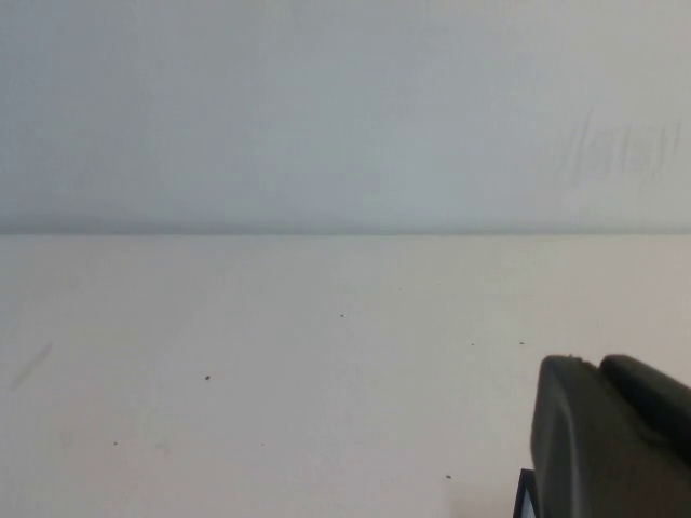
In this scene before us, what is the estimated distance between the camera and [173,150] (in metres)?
0.758

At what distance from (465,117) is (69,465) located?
0.534m

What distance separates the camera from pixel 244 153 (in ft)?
2.493

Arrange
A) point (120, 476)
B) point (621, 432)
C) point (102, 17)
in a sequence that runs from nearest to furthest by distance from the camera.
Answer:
point (621, 432), point (120, 476), point (102, 17)

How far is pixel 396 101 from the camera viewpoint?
28.67 inches

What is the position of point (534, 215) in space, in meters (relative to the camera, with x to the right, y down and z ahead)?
(0.239, -0.065, 0.807)

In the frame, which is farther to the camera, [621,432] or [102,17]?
[102,17]

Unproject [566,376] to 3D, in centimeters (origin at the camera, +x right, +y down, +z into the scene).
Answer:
(3.5, 1.7, 10.3)

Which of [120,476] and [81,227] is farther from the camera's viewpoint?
[81,227]

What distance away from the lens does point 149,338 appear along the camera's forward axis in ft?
1.984

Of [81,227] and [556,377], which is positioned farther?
[81,227]

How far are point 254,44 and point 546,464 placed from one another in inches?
25.94

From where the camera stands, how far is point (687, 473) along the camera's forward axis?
77 mm

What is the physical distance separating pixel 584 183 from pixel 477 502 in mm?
491

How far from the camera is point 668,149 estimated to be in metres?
0.764

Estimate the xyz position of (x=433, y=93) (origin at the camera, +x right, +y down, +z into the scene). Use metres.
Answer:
(0.102, -0.193, 0.724)

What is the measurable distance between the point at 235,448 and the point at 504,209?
1.577ft

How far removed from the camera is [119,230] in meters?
0.812

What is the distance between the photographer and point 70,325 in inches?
24.76

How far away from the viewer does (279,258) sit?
0.778 meters

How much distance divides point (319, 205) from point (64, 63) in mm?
318

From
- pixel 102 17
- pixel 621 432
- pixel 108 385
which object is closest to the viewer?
pixel 621 432

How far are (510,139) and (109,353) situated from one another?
1.607 feet
